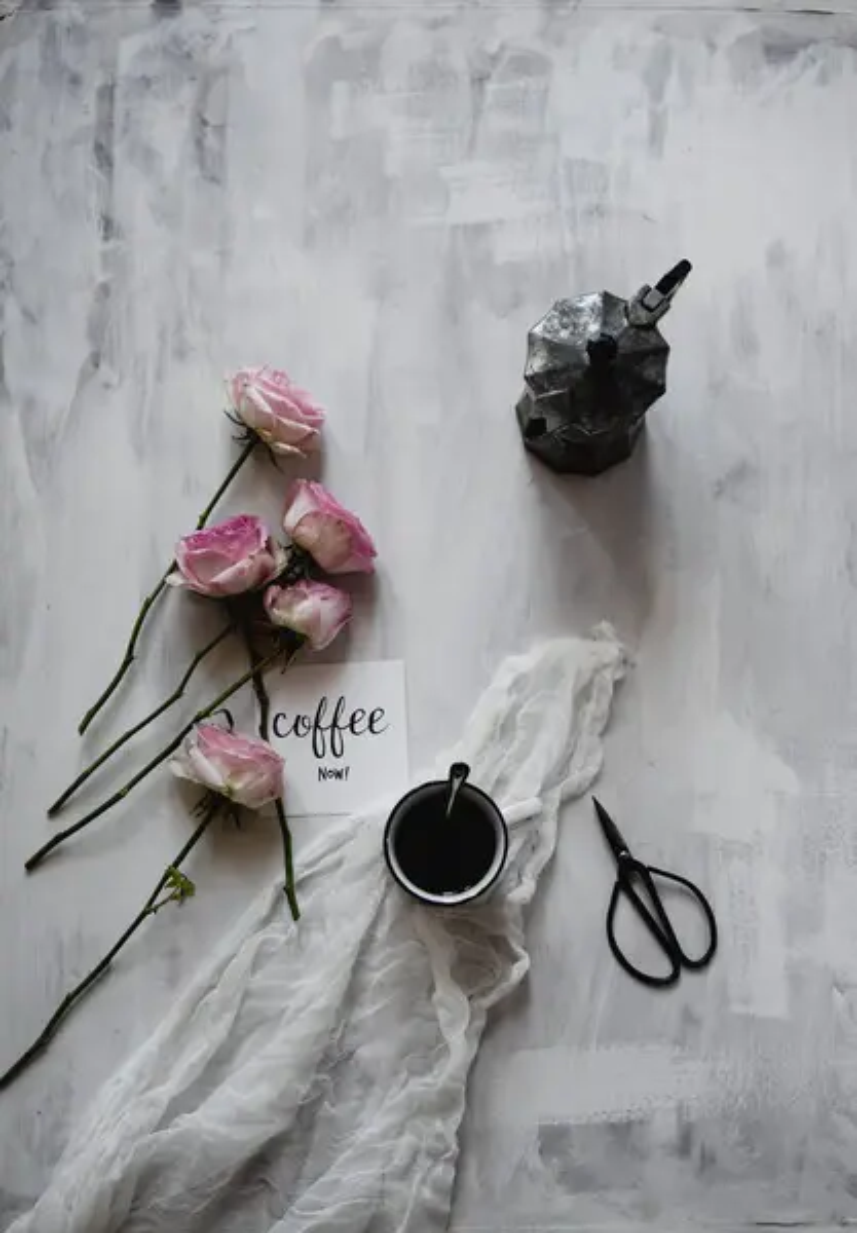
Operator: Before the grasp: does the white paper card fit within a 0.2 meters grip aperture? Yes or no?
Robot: yes
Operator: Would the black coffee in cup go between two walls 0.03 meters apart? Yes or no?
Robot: no
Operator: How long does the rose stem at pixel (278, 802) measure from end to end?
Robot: about 0.21 meters
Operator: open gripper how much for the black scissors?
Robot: about 0.07 meters
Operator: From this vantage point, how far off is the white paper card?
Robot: about 1.27 meters
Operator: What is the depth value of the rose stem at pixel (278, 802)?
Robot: about 1.25 meters
